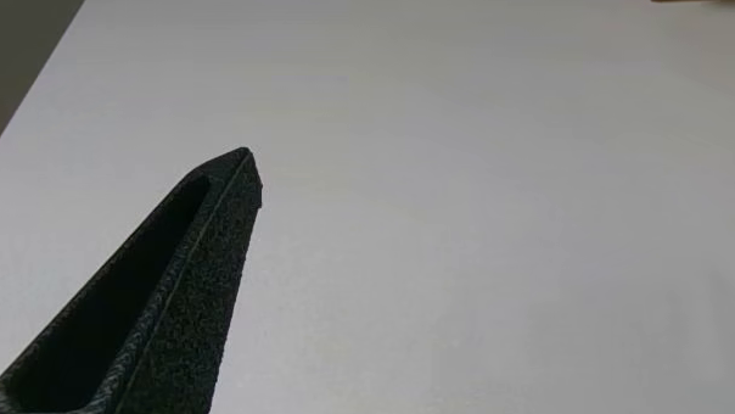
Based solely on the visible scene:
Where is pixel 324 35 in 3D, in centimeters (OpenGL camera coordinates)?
(-2.1, 9.2, -43.2)

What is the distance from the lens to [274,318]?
0.30 metres

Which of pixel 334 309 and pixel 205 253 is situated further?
pixel 334 309

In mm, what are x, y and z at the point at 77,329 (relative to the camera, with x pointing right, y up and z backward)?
(-27, -12, -80)

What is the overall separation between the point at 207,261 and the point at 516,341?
0.20m

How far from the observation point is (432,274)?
0.31 m

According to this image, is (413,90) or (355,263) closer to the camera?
(355,263)

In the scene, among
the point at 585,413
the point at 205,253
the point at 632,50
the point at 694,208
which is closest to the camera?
the point at 205,253

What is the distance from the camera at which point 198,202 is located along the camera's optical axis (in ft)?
0.33

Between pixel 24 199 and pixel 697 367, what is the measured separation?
0.29 meters

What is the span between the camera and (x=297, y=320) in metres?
0.30

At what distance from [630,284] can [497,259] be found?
0.174 ft

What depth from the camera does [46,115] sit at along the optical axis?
415 mm

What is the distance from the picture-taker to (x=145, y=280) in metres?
0.09

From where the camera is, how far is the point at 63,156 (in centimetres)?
39.2

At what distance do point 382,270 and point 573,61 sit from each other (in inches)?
6.20

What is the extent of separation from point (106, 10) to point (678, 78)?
325 mm

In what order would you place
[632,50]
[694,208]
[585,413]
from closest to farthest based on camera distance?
[585,413] < [694,208] < [632,50]

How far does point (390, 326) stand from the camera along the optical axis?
29.4cm

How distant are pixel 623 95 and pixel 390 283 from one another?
0.496ft

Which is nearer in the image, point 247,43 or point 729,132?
point 729,132

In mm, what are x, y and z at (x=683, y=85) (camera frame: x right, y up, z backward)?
(153, 59, -362)

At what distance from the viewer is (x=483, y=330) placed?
0.938ft
